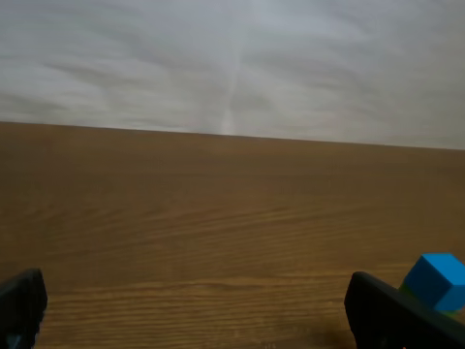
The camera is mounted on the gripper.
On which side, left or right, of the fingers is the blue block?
Right, that's it.
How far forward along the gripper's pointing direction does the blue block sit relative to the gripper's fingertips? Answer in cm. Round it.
Still 10cm.
